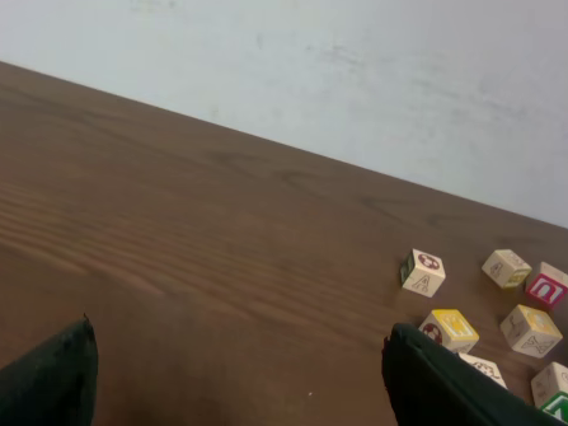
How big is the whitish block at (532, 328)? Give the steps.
Real size ≈ 4.4 cm
Edges: (513, 348), (547, 314)
Size in the image = √((547 - 513)² + (348 - 314)²) = 48 px
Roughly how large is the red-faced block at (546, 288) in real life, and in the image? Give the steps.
Real size ≈ 3.8 cm
Edges: (540, 301), (556, 269)
Size in the image = √((556 - 540)² + (301 - 269)²) = 36 px
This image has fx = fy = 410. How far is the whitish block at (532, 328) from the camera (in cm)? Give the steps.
Distance = focal length × real size / size in the image = 410 × 4.4 / 48 = 37.6 cm
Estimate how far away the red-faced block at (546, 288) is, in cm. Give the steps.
Distance = focal length × real size / size in the image = 410 × 3.8 / 36 = 43.3 cm
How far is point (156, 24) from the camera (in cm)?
53.9
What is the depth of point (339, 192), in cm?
53.1
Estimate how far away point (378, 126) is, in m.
0.577
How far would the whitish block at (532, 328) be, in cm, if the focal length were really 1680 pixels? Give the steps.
Distance = focal length × real size / size in the image = 1680 × 4.4 / 48 = 154.0 cm
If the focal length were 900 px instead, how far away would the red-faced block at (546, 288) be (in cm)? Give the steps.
Distance = focal length × real size / size in the image = 900 × 3.8 / 36 = 95.0 cm
